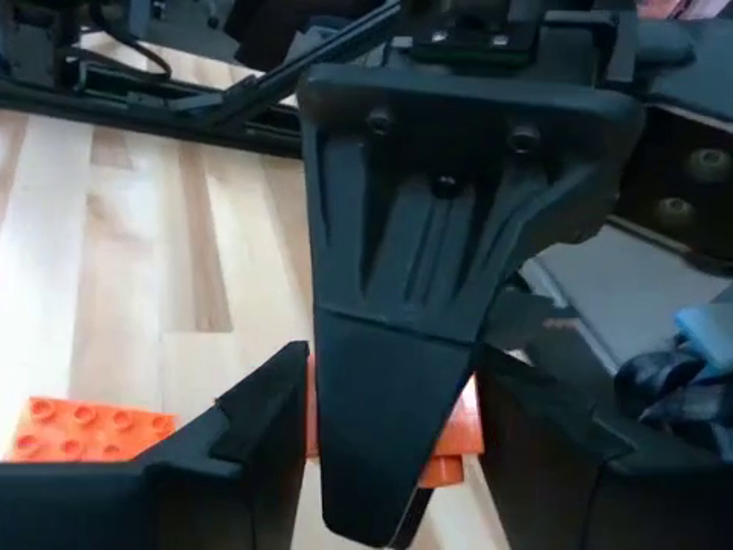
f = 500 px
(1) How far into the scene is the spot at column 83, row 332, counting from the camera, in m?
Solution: 0.258 metres.
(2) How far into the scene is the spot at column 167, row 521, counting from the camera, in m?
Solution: 0.037 metres.
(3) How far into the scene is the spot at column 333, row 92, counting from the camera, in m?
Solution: 0.088 metres.
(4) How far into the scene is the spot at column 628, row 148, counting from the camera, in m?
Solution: 0.085 metres.
